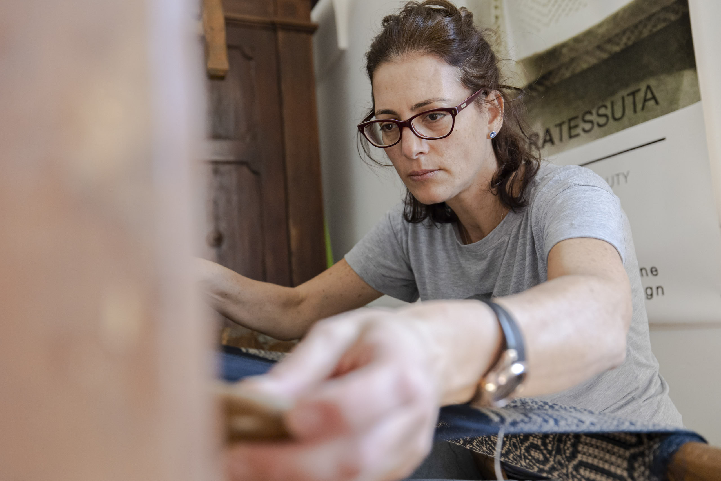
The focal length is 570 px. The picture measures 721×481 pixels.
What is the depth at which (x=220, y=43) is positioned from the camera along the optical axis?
4.60 feet

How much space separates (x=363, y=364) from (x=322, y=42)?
7.68ft

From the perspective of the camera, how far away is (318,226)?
87.3 inches

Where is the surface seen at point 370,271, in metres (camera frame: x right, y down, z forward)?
(0.02, 0.07, 1.27)

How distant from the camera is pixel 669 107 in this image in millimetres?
1193

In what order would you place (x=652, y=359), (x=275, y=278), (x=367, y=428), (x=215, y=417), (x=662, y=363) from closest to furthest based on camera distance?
(x=215, y=417)
(x=367, y=428)
(x=652, y=359)
(x=662, y=363)
(x=275, y=278)

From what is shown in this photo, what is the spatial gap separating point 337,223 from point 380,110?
1.35 meters

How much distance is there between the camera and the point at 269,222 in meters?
2.15

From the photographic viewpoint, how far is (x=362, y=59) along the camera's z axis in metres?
2.08

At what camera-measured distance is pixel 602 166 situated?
1.36 metres

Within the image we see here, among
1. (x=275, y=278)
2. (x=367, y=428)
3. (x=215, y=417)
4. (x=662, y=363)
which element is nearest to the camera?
(x=215, y=417)

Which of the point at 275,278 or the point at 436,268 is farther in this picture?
the point at 275,278

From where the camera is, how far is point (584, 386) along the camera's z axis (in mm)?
926

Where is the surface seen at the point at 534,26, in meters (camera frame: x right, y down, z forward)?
(0.45, -0.55, 1.48)

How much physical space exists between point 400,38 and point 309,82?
119 centimetres

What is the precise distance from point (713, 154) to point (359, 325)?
103 centimetres

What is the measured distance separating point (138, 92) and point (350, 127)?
2096 millimetres

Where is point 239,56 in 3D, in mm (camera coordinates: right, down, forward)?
(-462, -702, 2186)

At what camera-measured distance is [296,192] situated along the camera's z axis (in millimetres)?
2189

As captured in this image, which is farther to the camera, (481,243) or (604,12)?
(604,12)

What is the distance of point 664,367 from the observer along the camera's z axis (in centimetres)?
129

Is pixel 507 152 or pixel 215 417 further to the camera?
pixel 507 152

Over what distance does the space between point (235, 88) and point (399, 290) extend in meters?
1.24
